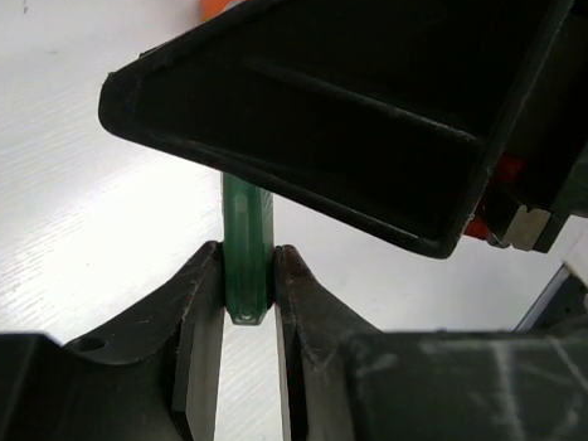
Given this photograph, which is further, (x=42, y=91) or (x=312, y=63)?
(x=42, y=91)

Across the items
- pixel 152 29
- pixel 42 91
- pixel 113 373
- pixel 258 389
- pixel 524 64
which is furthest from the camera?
pixel 152 29

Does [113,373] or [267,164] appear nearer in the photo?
[113,373]

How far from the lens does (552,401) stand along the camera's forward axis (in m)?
0.033

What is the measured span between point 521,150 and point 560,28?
0.025m

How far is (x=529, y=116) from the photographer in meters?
0.100

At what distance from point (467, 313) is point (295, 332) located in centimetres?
42.9

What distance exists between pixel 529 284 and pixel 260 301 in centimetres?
46.4

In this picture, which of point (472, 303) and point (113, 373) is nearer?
point (113, 373)

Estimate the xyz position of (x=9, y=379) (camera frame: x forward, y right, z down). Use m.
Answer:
(0.033, -0.020, 0.011)

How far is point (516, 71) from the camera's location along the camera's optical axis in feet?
0.287

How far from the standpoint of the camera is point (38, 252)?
1.110ft

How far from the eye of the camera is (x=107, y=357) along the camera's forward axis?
67 millimetres

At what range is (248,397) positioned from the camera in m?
0.359

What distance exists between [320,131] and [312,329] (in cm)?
3.7

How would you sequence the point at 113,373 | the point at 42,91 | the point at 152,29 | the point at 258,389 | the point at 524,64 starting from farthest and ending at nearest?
1. the point at 152,29
2. the point at 42,91
3. the point at 258,389
4. the point at 524,64
5. the point at 113,373

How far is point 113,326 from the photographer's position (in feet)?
0.275

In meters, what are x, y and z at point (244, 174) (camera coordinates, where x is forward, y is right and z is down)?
(0.100, -0.010, -0.009)

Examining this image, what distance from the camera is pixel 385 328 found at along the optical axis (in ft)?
1.412

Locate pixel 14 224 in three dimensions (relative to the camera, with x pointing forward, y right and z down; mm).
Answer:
(339, -199, 3)

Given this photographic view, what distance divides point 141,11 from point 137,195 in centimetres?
20.0

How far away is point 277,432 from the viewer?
14.11 inches
